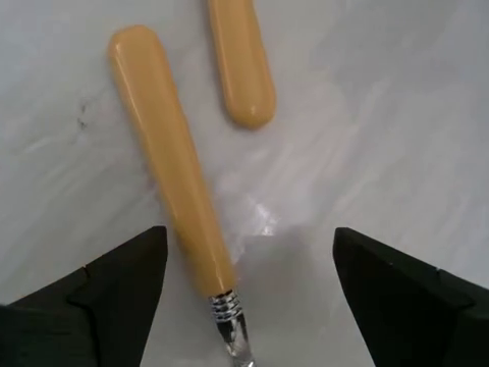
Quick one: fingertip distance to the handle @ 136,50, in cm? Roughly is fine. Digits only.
8

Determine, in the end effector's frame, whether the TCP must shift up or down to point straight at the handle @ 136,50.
up

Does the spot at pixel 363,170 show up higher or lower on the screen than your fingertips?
higher

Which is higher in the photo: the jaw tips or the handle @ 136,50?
the handle @ 136,50

